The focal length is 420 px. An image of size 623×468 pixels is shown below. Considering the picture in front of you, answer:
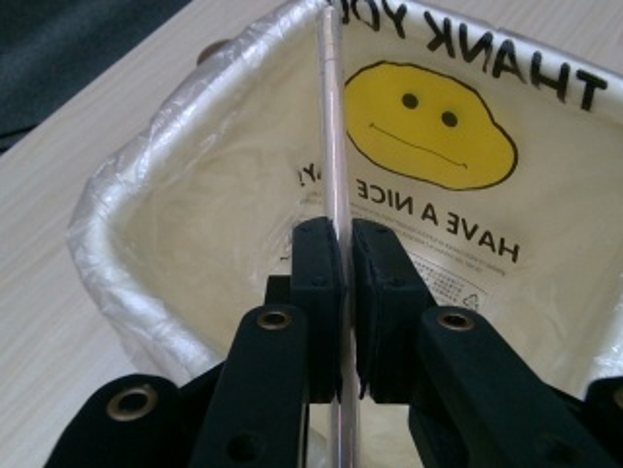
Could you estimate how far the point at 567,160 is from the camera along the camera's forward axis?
0.577 feet

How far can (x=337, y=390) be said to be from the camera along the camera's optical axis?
86mm

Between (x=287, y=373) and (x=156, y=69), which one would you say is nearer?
(x=287, y=373)

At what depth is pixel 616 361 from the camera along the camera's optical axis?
0.363ft

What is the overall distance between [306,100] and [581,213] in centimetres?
13.8

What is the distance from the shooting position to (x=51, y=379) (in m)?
0.265

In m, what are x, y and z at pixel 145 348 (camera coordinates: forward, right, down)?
(0.124, -0.050, 0.034)

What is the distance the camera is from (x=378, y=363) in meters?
0.082

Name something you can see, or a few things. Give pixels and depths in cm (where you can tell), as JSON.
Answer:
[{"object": "plastic bag", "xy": [183, 225], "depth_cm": 18.5}, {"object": "thin pale stick", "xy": [333, 125]}]

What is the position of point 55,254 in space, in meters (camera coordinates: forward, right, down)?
(0.304, -0.187, 0.015)

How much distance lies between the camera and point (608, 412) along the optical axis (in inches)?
2.24

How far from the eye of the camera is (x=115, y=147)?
342 mm

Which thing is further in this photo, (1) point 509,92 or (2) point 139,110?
(2) point 139,110

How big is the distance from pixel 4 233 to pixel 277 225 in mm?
218

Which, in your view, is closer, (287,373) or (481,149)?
(287,373)

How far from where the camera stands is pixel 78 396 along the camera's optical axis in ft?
0.848

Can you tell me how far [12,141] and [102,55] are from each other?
1.289 ft

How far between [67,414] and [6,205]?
17.7 cm
